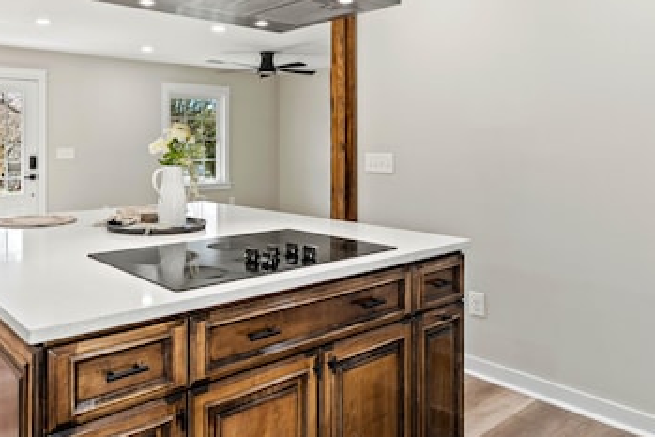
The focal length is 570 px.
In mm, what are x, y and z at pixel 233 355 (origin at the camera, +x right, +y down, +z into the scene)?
(-253, 353, 1517)

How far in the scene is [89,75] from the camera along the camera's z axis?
6.41 meters

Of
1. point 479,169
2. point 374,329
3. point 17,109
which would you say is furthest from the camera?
point 17,109

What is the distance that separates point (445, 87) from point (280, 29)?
47.6 inches

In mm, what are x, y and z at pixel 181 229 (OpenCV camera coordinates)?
(-604, 47, 2293)

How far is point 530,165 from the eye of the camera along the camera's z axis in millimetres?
3099

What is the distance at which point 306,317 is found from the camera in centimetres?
170

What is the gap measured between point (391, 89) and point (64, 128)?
4.41 meters

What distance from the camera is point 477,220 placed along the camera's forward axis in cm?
332

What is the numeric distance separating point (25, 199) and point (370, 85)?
4462 mm

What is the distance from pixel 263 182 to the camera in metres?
8.66

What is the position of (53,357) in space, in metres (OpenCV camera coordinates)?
(-0.58, 0.29, 1.15)

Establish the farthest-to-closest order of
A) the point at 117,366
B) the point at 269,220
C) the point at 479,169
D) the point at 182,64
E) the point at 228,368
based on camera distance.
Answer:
the point at 182,64 > the point at 479,169 > the point at 269,220 > the point at 228,368 > the point at 117,366

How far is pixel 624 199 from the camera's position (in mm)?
2858

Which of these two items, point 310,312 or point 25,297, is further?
point 310,312

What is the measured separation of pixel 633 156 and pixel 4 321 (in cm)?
264

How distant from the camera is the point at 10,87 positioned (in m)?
5.73

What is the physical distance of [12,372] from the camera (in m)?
1.24

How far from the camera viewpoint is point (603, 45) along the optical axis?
2823mm

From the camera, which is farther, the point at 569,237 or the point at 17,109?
the point at 17,109

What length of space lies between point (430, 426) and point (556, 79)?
1.76m

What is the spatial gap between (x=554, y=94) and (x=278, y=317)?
2.03 m

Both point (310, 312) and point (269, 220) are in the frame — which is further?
point (269, 220)
